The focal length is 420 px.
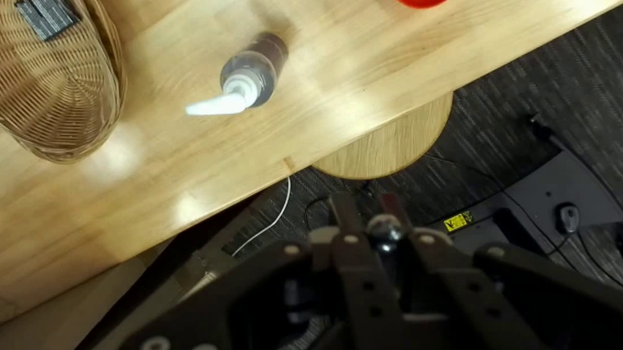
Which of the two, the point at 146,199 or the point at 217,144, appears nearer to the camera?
the point at 217,144

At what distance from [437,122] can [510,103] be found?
84.8 cm

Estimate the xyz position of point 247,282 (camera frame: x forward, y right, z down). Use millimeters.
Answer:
(104, -16, 27)

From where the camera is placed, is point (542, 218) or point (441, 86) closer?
point (441, 86)

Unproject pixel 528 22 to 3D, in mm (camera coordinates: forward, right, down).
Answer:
(461, 230, -162)

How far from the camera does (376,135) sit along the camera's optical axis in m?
0.863

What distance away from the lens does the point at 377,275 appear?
0.103m

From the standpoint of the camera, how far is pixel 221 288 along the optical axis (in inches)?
3.98

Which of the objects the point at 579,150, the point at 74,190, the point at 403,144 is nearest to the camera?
the point at 74,190

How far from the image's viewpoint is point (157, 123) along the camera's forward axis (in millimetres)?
526

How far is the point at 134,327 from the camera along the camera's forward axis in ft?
2.047

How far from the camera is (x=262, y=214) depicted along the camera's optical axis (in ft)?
5.823

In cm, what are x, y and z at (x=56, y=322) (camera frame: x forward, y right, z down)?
(52.6, -32.9, 19.0)

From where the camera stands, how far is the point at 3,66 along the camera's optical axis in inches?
18.10

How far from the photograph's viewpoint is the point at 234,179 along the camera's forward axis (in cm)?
55.8

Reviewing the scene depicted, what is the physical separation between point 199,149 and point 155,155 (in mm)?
62

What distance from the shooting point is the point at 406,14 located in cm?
46.0

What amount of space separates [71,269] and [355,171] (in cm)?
55.1

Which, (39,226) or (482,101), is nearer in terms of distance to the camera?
(39,226)

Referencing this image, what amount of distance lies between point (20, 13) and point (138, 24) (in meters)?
0.115

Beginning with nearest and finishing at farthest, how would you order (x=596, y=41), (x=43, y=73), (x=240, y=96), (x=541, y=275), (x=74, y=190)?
(x=541, y=275)
(x=240, y=96)
(x=43, y=73)
(x=74, y=190)
(x=596, y=41)

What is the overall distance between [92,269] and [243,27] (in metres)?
0.444

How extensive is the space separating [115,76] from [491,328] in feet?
1.432
